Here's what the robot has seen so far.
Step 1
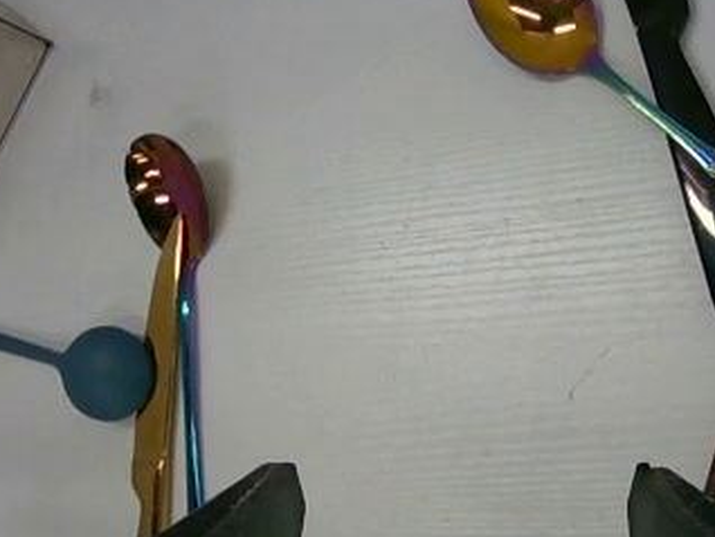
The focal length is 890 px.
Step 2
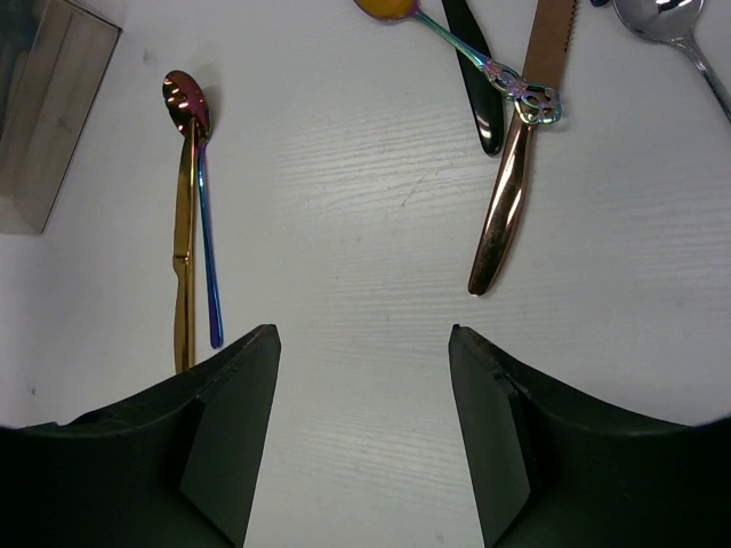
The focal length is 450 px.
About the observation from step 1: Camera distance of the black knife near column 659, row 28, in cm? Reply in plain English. Roughly 28.8 centimeters.
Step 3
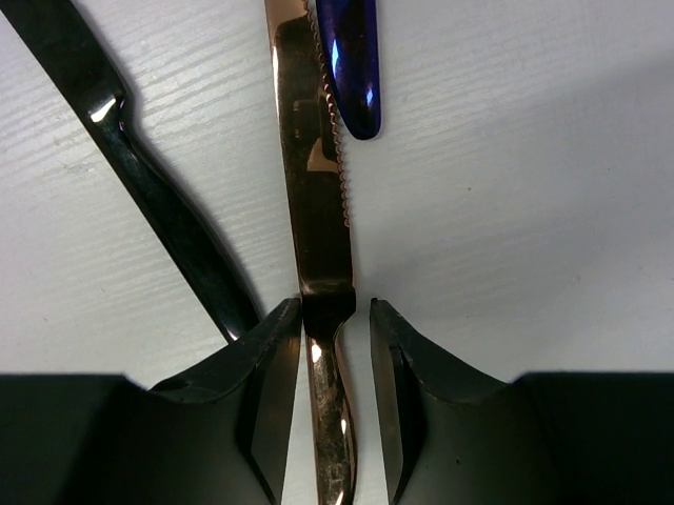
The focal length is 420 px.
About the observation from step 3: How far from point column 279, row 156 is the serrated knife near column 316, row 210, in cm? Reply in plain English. About 2.1 centimeters, straight-line.
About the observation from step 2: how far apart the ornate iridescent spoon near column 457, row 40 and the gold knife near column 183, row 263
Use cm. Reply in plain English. roughly 25.1 centimeters
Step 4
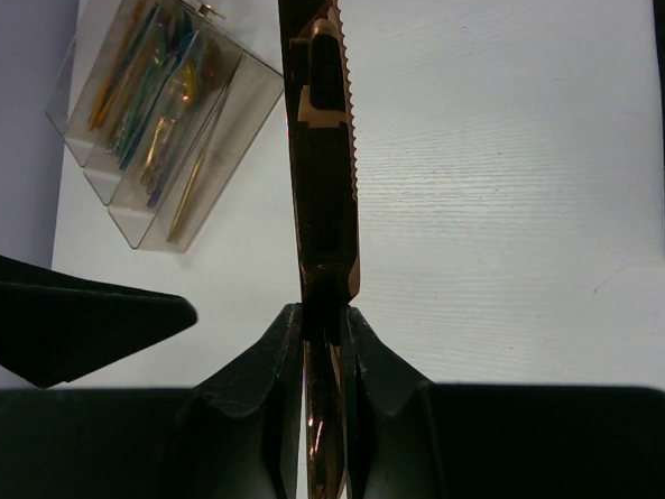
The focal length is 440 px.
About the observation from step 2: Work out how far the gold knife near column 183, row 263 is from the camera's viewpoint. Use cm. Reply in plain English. It's roughly 35.2 centimeters from the lens.
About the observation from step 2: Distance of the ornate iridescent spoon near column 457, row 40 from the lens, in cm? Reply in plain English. It's roughly 24.3 centimeters from the lens.
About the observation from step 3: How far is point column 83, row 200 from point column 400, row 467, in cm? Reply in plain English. Close to 13.1 centimeters.
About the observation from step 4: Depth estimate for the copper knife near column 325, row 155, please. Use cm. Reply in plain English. Depth: 12.7 centimeters.
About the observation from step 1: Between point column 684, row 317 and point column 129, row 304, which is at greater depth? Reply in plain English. It would be point column 129, row 304.
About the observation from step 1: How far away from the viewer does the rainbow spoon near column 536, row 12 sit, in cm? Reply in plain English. Close to 30.2 centimeters.
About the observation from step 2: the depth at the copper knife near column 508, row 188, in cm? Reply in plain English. Close to 23.4 centimeters.
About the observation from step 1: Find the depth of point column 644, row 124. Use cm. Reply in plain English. About 29.0 centimeters from the camera.
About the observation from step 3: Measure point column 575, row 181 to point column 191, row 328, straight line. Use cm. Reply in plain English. They're about 14.3 centimeters apart.
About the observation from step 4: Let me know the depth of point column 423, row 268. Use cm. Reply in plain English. 33.5 centimeters from the camera.
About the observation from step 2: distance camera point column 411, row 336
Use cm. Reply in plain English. It's roughly 26.5 centimeters from the lens.
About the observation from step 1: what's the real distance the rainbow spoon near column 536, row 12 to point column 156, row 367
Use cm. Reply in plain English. About 21.3 centimeters apart.
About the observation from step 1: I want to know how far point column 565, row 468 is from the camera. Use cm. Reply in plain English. Maybe 28.3 centimeters.
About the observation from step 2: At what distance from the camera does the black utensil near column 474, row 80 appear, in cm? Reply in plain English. Approximately 24.0 centimeters.
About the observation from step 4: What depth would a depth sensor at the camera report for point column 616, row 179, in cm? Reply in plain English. Estimated at 27.2 centimeters.
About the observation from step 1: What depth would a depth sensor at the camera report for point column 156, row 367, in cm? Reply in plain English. 38.8 centimeters.
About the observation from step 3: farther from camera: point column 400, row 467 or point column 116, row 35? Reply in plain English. Point column 116, row 35 is further.
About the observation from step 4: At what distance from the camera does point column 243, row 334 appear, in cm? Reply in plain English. Close to 42.8 centimeters.
